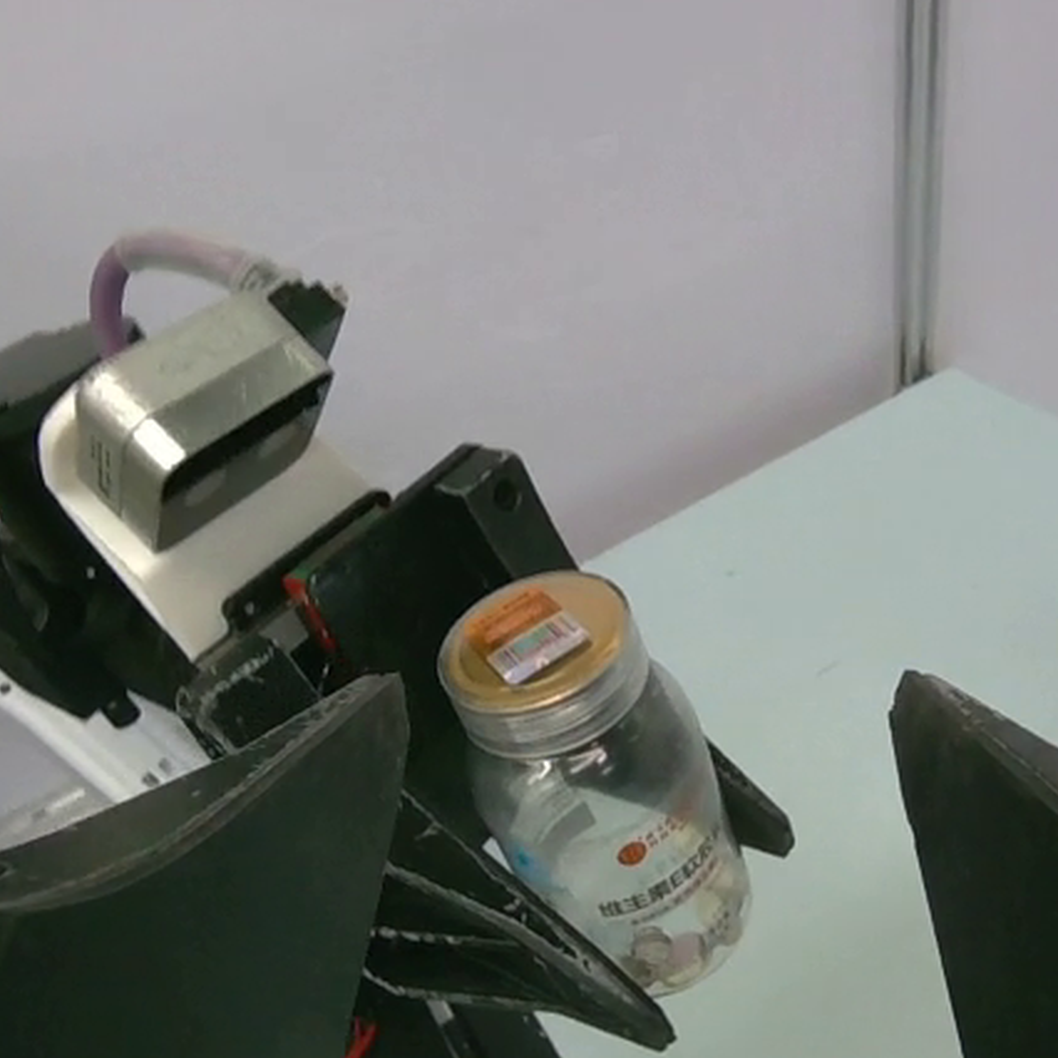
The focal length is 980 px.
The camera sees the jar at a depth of 0.19 meters.
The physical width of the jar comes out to 0.05 meters.
